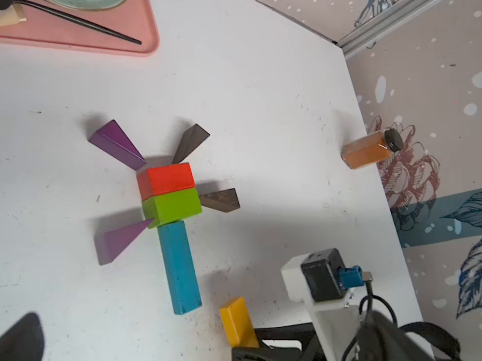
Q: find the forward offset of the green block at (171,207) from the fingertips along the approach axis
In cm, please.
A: In the gripper's forward direction, the gap from the tips to the green block at (171,207) measures 23.3 cm.
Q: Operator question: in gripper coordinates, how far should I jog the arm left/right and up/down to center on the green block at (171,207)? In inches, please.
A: The sideways and vertical offset from the gripper's axis to the green block at (171,207) is 1.3 in to the left and 5.4 in down.
